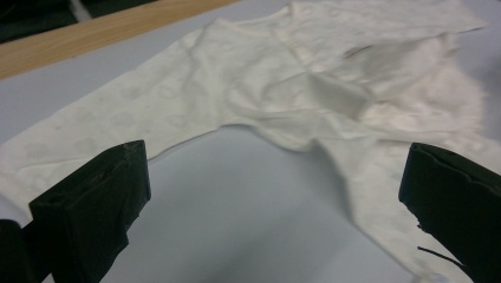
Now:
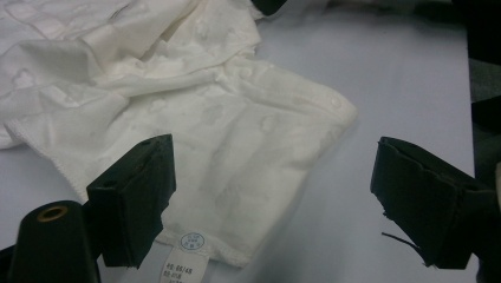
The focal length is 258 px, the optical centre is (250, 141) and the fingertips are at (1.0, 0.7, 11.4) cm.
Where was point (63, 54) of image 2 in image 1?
[342, 92]
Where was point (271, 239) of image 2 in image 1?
out of view
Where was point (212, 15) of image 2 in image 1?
[444, 85]
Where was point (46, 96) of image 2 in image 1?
[327, 121]
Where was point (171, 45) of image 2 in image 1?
[405, 100]
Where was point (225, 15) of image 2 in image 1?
[459, 88]
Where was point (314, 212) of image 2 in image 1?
out of view
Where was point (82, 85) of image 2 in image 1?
[352, 121]
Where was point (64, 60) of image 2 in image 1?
[339, 96]
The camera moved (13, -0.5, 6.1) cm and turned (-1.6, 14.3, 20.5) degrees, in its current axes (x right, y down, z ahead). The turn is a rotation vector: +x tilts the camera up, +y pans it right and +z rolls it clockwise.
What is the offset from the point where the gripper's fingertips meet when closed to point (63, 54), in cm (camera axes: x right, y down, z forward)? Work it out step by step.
In image 1: (342, 92)
Lens distortion: small
With the camera's turn undone = (342, 92) rotated by (1.6, -14.3, -20.5) degrees = (253, 70)
Parallax in x = 253 - 63 = 190 px
Pixels from centre = 253 - 250 = 3 px
Depth = (focal length · move right - pixels from centre · move ahead) / parallax = (258 · 13 - 3 · 6.1) / 190 = (3354 - 18.3) / 190 = 3335.7 / 190 = 17.6 cm
Right of the camera ≈ -13.0 cm
Down from the camera ≈ -6.0 cm
From the fingertips = (right, down, depth) - fingertips = (-13.0, -6.0, 17.6) - (1.0, 0.7, 11.4) = (-14.0, -6.7, 6.2) cm
Is that point where the fingertips would close? no
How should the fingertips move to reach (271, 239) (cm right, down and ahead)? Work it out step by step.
In image 1: out of view, so can't triangulate
Depth ≈ 13.9 cm
Right of the camera = (x - centre x) · depth / focal length = (271 - 250) · 13.9 / 258 = 1.1 cm
Down from the camera = (y - centre y) · depth / focal length = (239 - 141) · 13.9 / 258 = 5.3 cm
From the fingertips = (right, down, depth) - fingertips = (1.1, 5.3, 13.9) - (1.0, 0.7, 11.4) = (0.1, 4.6, 2.5) cm
Is that point where the fingertips would close? no
